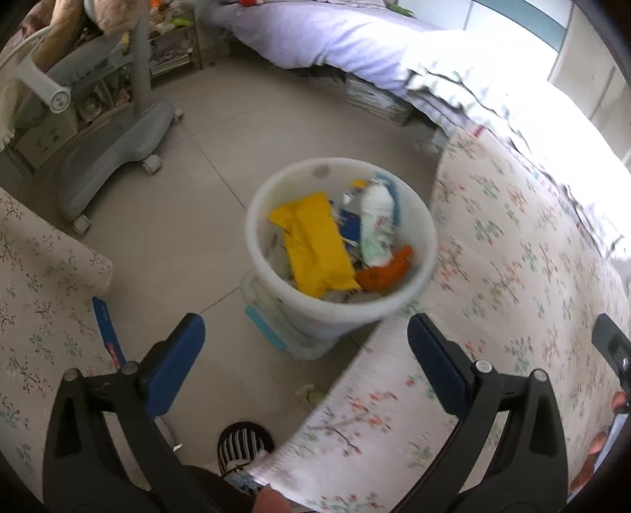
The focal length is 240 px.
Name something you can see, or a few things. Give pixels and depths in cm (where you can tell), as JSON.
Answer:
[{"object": "white bottle", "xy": [376, 220], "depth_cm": 24.8}, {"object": "white round bin", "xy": [422, 240], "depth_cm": 22.3}, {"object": "small scrap", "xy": [310, 392], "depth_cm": 38.8}, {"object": "yellow wrapper", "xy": [315, 245], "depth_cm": 23.8}, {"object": "clear lidded box", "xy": [272, 327]}, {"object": "blue wrapper", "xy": [106, 331], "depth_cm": 38.0}]

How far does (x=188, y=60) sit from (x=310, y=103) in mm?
871

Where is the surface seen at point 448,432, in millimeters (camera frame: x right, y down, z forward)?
(113, 146, 126)

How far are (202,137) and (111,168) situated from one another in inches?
13.16

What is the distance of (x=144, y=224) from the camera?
55.4cm

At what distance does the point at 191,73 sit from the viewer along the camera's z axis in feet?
3.42

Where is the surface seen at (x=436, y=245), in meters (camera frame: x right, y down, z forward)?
(0.124, -0.003, 0.207)

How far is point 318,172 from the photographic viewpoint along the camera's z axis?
0.28 metres

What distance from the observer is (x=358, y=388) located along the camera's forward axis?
158 millimetres

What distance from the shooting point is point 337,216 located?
0.26 meters

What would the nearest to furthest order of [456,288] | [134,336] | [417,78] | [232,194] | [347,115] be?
[456,288] → [417,78] → [134,336] → [232,194] → [347,115]

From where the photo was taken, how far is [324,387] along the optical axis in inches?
16.19

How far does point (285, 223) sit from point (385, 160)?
59.4cm

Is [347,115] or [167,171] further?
[347,115]

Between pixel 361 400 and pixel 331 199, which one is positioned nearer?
pixel 361 400

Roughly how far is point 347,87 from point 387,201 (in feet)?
2.68

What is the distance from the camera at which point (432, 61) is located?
1.111 ft

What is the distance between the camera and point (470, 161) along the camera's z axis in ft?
0.90
